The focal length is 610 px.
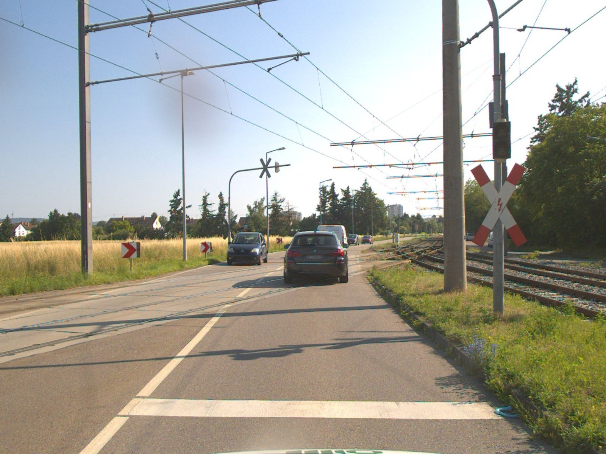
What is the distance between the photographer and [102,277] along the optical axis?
60.7 ft

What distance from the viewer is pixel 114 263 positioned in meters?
22.3

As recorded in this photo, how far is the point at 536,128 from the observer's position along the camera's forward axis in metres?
77.4

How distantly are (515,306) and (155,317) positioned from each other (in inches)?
240

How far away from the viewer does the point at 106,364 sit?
22.0ft

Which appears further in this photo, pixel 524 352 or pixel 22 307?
pixel 22 307

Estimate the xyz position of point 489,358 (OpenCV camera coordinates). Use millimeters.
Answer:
(1915, 1282, 6282)

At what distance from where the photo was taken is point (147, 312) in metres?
11.0

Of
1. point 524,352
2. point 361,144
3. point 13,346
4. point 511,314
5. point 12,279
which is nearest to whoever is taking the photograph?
point 524,352

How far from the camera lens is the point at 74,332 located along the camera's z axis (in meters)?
8.75

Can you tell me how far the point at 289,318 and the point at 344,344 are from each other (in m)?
2.53

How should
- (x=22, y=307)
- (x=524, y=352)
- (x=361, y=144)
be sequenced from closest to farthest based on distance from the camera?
(x=524, y=352) < (x=22, y=307) < (x=361, y=144)

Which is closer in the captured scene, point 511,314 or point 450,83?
point 511,314

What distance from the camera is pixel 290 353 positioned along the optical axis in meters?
7.58

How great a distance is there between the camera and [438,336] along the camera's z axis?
28.1 ft

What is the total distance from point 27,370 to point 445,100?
989 centimetres

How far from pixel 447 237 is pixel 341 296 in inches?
104

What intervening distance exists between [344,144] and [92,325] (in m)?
33.5

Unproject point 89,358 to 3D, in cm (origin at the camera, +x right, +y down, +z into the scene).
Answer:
(-244, 143, 699)

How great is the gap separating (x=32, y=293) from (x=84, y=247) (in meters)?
3.36

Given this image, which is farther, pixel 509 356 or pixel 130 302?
pixel 130 302

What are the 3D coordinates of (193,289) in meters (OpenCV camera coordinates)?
(-2.81, 1.54, 15.69)

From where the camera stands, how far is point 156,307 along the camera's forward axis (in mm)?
11671
